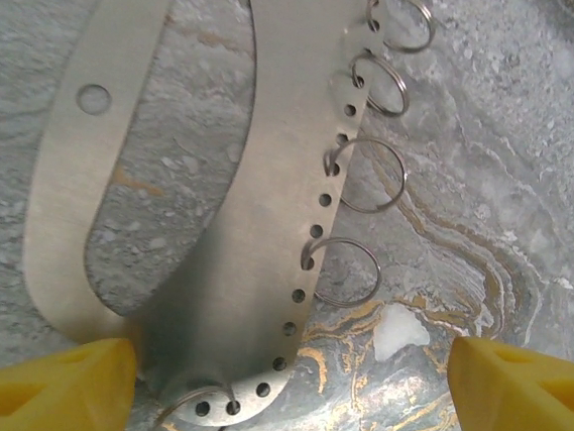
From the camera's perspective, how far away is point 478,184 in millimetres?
143

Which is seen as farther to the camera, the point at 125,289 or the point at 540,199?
the point at 540,199

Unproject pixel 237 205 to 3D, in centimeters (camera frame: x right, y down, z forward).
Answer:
(-1.4, -0.3, 11.6)

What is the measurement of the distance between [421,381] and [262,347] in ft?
0.190

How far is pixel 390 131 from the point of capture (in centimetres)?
13.2

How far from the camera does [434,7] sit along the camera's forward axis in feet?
0.456

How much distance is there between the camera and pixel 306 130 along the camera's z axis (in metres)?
0.123

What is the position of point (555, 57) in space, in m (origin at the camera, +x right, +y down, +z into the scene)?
(0.107, -0.063, 0.156)

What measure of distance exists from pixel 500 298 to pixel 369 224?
61mm

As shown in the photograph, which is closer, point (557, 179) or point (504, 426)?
point (504, 426)

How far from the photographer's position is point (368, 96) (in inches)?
5.12

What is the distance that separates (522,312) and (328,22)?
0.413 ft

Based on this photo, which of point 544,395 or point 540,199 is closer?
point 544,395

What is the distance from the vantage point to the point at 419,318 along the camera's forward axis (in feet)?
0.441

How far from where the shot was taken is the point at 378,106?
0.431 feet

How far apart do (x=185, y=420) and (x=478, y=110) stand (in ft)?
0.464

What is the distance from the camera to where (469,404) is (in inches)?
3.32

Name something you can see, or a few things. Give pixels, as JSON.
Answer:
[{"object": "keyring", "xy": [403, 175]}]
